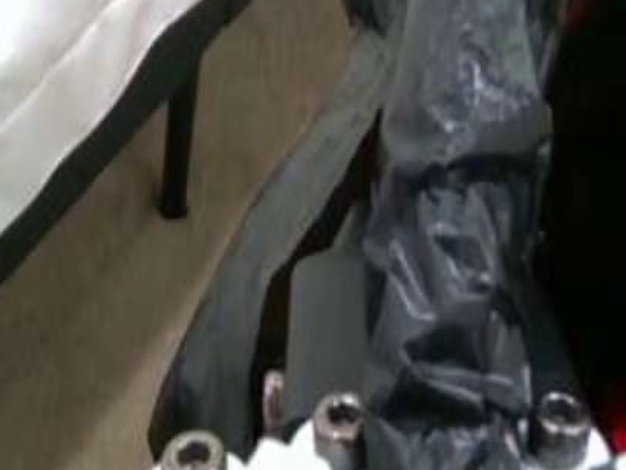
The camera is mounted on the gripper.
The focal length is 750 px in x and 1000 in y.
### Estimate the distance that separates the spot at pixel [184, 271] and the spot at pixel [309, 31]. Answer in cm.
31.2 cm.

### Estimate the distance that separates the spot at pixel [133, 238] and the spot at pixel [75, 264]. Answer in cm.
5.6 cm.

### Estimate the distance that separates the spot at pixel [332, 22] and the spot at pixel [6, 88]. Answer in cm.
68.9 cm.

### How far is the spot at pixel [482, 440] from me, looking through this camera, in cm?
8.8 cm.

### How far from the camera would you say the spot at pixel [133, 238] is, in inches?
27.7 in.

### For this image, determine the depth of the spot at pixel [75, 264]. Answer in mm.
676 mm.

